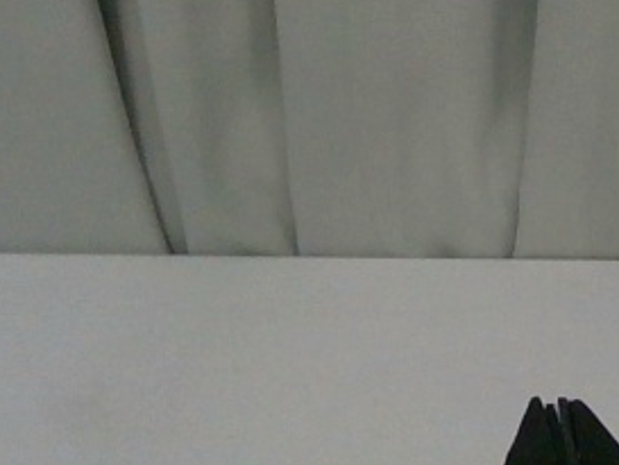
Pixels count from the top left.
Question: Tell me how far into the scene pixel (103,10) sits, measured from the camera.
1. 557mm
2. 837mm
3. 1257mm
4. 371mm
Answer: 1

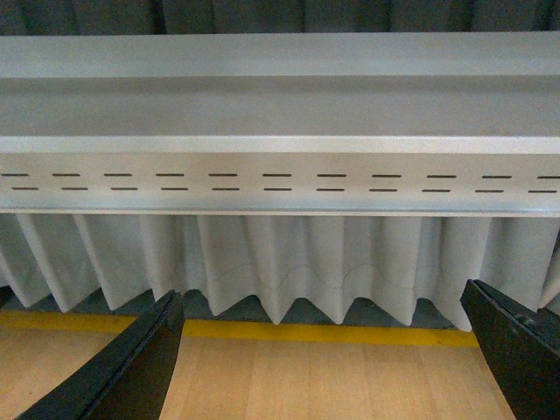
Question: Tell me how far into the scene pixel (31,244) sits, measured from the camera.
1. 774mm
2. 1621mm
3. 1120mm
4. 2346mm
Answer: 1

